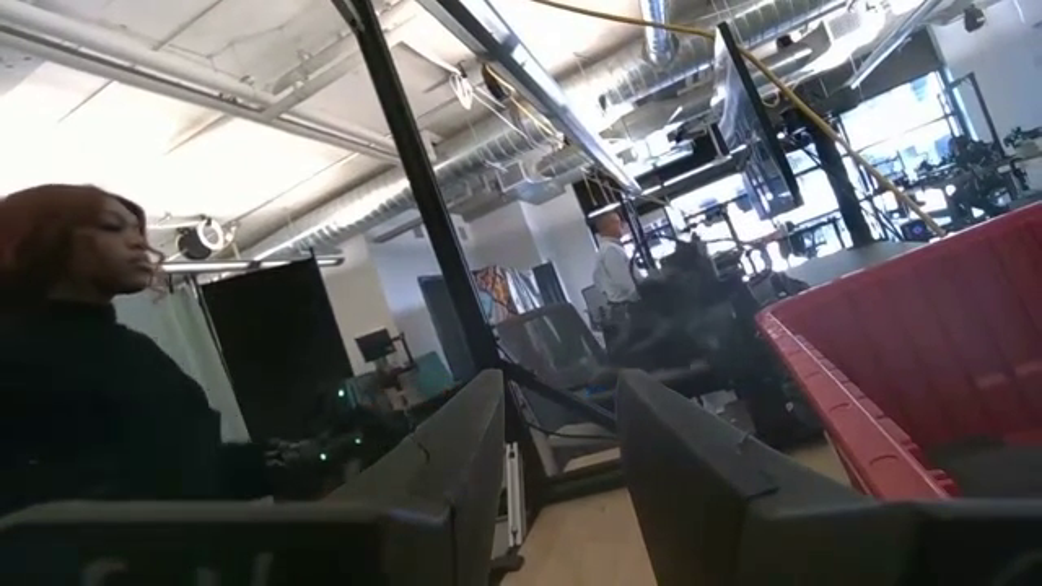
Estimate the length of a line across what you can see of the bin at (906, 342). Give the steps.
Actual size ≈ 19.0 cm
Opposite edges: (897, 258), (966, 440)
Size in the image = √((966 - 897)² + (440 - 258)²) = 195 px
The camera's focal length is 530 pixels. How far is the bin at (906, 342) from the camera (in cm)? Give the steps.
Depth = focal length · actual size / size in the image = 530 · 19.0 / 195 = 51.6 cm
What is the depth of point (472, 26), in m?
2.18
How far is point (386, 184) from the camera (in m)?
4.83
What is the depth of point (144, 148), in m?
3.27
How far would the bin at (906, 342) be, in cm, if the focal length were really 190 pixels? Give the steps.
Depth = focal length · actual size / size in the image = 190 · 19.0 / 195 = 18.5 cm
